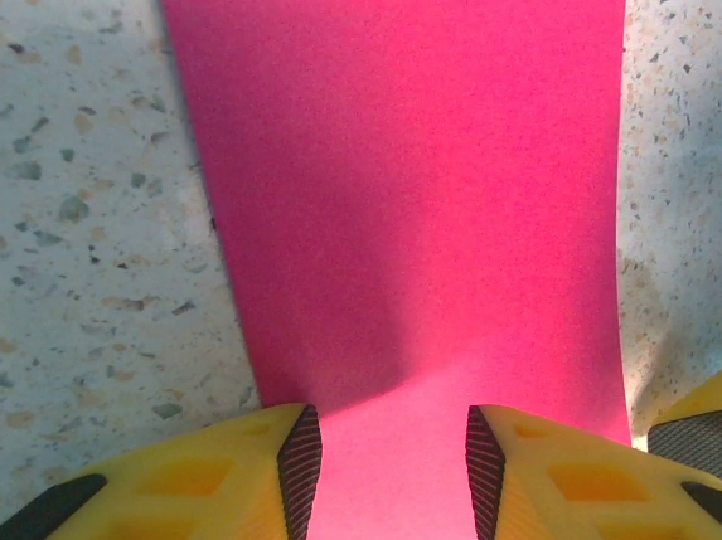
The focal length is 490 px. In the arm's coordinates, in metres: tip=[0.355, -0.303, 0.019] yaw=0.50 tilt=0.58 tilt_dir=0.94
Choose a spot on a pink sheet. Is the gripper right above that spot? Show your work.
Pink sheet: at (405, 121)
Spot straight below the gripper: (371, 406)
Offset right in the image: about 0.007 m
Offset up in the image: about 0.057 m
Image right, in the arm's axes = (cos(yaw), sin(yaw)) = (cos(0.50), sin(0.50)) = (0.878, 0.479)
Image up, in the arm's axes = (-sin(yaw), cos(yaw)) = (-0.479, 0.878)
Move = offset right * image right + offset up * image up = 0.007 * (0.878, 0.479) + 0.057 * (-0.479, 0.878) = (-0.021, 0.053) m
Target = tip + move = (0.355, -0.303) + (-0.021, 0.053) = (0.334, -0.250) m
Distance to move = sqrt((-0.021)^2 + 0.053^2) = 0.057 m
Lined up (within 0.02 m)? 0.057 >= 0.02, so no
